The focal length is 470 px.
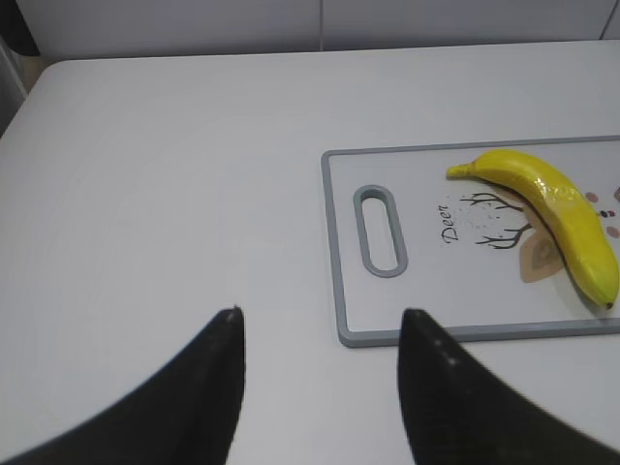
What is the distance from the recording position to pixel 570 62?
0.628 m

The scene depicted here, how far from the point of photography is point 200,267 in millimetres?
436

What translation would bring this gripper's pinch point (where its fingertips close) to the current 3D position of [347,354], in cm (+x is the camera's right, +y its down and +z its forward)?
(2.5, 7.4, 25.3)

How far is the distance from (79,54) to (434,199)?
1.816 feet

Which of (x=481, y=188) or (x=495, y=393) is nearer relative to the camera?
(x=495, y=393)

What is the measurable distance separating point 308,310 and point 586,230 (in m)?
0.242

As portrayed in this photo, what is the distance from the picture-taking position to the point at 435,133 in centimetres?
54.7

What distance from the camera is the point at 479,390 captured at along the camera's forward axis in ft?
0.273

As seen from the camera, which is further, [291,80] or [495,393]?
[291,80]

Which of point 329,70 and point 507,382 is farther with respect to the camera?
point 329,70

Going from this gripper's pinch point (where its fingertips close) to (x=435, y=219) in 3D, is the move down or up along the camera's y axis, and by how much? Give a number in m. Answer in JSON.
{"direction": "up", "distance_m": 0.032}

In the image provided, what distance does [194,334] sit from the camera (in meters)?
0.101

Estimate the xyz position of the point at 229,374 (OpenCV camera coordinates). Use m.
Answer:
(-0.018, 0.034, 0.106)

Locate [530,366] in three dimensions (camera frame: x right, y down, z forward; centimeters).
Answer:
(16.5, 11.2, 36.2)

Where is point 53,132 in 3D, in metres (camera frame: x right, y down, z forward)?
(-0.316, -0.106, 0.585)

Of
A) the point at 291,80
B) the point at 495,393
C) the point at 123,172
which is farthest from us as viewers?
the point at 291,80

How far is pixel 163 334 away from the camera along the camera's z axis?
15.46 inches

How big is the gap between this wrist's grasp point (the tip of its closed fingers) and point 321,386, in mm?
256

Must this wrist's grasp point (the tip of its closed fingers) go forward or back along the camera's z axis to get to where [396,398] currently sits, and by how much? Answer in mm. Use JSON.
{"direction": "forward", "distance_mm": 229}

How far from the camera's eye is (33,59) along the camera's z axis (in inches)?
27.51

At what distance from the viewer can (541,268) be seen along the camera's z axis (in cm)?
41.4

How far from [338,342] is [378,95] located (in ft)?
1.127

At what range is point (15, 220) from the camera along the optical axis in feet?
1.598

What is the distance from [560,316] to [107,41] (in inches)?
26.00

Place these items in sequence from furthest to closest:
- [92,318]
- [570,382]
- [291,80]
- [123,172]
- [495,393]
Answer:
[291,80], [123,172], [92,318], [570,382], [495,393]

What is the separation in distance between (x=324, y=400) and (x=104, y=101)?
0.485 meters

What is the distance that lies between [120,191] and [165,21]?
286mm
